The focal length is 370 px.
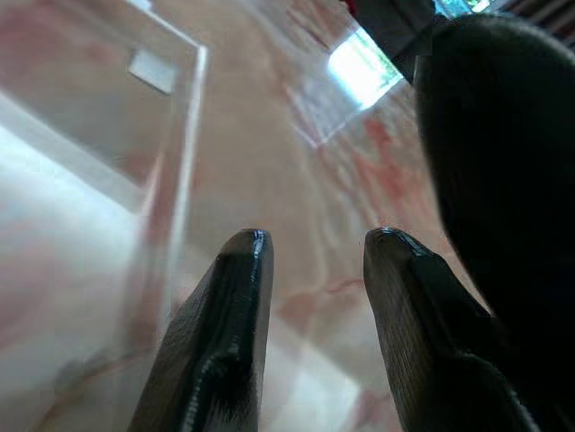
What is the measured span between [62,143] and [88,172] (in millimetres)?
13

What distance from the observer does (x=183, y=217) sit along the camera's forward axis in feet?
0.459

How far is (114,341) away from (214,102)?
133 millimetres

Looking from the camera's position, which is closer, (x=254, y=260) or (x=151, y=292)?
(x=254, y=260)

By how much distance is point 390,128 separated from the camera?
16.27 inches

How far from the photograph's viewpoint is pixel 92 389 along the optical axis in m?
0.092

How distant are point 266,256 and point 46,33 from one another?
0.132 meters

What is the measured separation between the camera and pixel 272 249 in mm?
105

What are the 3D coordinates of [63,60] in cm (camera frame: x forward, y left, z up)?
(14.1, 8.7, 6.0)

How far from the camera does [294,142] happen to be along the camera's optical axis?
9.34 inches

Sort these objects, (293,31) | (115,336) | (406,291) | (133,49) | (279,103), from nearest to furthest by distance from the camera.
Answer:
1. (406,291)
2. (115,336)
3. (133,49)
4. (279,103)
5. (293,31)

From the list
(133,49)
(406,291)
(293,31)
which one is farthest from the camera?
(293,31)

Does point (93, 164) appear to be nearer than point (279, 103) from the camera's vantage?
Yes

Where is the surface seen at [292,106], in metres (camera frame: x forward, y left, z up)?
(0.264, -0.004, 0.079)

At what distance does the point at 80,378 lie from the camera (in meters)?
0.092

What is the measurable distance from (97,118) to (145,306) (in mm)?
74

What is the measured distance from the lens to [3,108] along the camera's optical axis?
11.5 cm

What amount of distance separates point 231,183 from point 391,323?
10.9 cm

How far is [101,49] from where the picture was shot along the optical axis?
0.158m

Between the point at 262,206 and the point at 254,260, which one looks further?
the point at 262,206

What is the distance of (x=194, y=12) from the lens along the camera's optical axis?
235 millimetres

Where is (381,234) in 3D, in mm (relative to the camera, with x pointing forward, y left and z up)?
(94, -24, -5)

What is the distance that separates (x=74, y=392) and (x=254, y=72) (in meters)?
0.217
